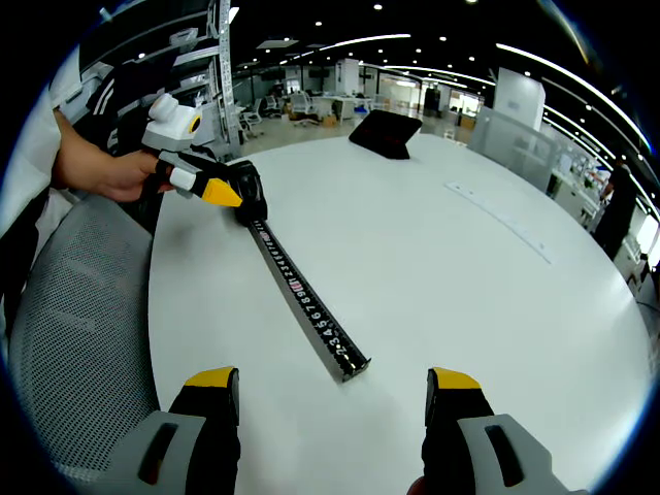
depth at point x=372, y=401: 14.2cm
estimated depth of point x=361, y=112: 388.5cm
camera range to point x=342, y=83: 402.0cm
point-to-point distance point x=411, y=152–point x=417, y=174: 20.1cm
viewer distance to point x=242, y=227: 30.9cm
